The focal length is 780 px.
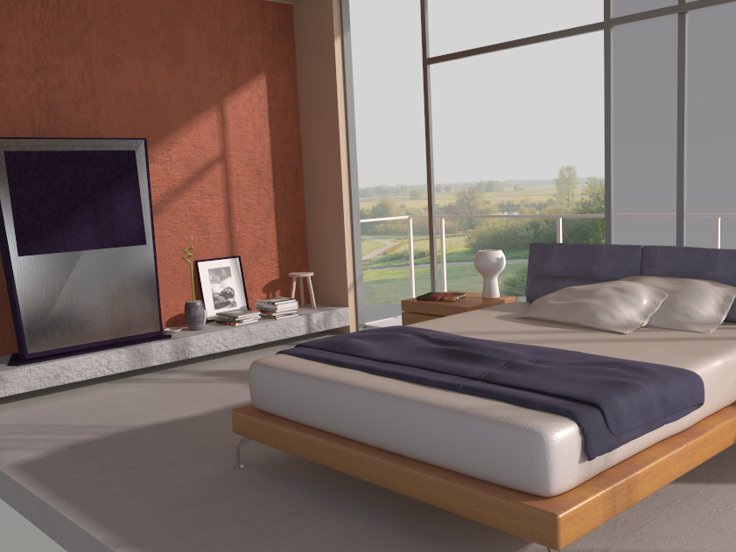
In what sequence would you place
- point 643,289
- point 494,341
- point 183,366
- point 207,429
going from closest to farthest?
1. point 494,341
2. point 643,289
3. point 207,429
4. point 183,366

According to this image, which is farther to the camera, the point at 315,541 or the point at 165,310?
the point at 165,310

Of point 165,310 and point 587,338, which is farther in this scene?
point 165,310

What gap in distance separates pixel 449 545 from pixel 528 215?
424 centimetres

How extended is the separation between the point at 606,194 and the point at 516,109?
63.9ft

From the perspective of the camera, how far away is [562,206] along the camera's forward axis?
24461 mm

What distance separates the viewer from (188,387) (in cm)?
571

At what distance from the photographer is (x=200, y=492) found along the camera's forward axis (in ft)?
12.0

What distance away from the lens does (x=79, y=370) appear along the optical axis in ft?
18.5

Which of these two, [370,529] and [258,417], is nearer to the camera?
[370,529]

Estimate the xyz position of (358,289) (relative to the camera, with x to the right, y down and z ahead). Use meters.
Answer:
(-0.09, 0.13, 7.40)

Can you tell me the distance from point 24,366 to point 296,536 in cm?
314

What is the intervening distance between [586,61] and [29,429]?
73.6ft

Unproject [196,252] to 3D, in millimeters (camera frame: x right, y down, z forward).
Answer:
(-1518, -208, 6898)

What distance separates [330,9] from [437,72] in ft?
56.8

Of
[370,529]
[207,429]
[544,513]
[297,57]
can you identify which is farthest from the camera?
[297,57]

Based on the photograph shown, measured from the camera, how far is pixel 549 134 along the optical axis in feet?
79.3

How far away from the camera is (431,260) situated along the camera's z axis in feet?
21.9

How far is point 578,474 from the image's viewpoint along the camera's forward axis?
8.82 ft

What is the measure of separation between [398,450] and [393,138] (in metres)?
21.4

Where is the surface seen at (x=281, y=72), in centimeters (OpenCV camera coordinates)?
(-82, -193, 741)

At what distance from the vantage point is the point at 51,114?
236 inches

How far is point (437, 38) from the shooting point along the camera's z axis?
2369cm
